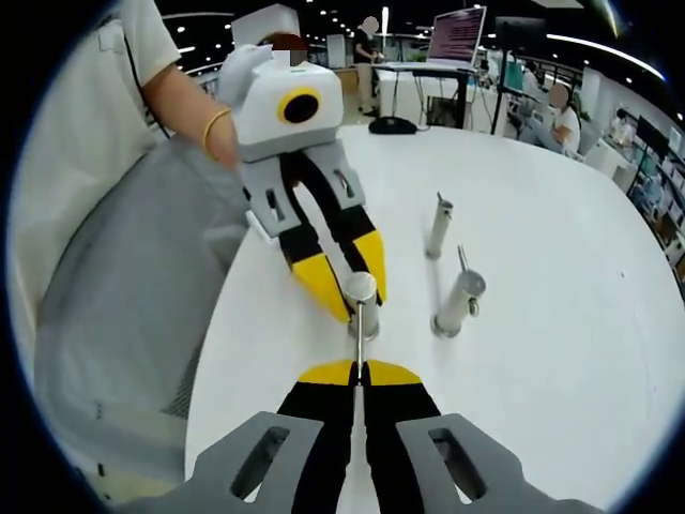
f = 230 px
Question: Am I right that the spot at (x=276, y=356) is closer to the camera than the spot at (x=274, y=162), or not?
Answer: no

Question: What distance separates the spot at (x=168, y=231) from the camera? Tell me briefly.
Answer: It's roughly 203 mm from the lens.

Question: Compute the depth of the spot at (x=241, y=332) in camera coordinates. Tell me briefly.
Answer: The depth is 180 mm.

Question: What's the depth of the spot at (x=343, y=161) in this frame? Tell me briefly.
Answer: 162 mm.

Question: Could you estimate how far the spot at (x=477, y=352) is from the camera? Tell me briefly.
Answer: About 154 mm from the camera.

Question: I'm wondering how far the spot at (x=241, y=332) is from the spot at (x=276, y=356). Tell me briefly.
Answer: Approximately 43 mm.

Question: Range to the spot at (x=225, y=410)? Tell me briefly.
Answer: Somewhere near 134 mm.

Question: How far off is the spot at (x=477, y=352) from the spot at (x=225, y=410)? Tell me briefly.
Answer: Roughly 213 mm in a straight line.

